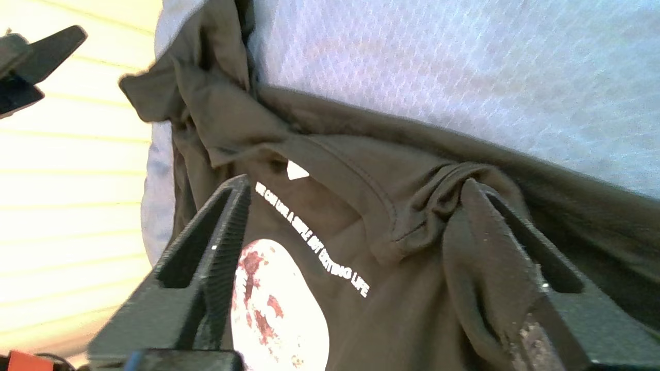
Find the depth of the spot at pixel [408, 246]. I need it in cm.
15 cm from the camera.

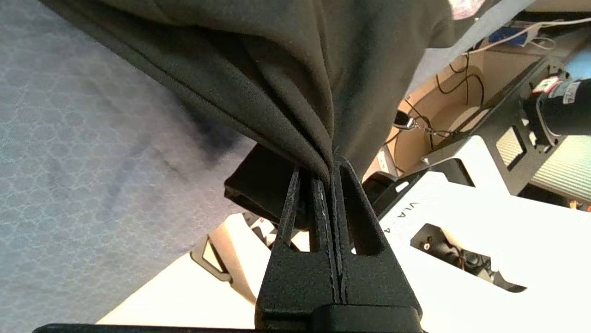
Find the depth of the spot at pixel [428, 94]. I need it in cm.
116 cm from the camera.

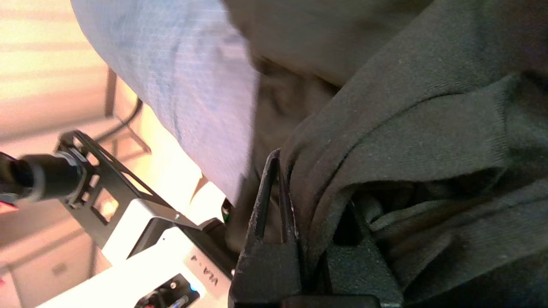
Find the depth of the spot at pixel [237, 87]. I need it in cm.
23 cm from the camera.

